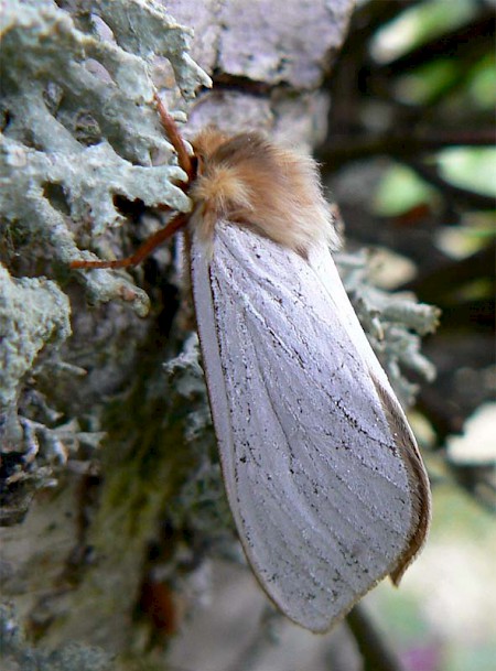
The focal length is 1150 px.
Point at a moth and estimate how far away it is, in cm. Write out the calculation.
Pixel: (292, 383)
Edges: (217, 132), (349, 608)
Size in pixels = sqrt((349 - 217)**2 + (608 - 132)**2) = 494 px
Real size ~ 2.7 cm
Distance from the camera = focal length * real size / size in pixels = 1150 * 2.7 / 494 = 6.3 cm
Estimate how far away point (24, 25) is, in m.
0.051
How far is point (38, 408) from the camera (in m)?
0.062
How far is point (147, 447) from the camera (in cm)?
7.1
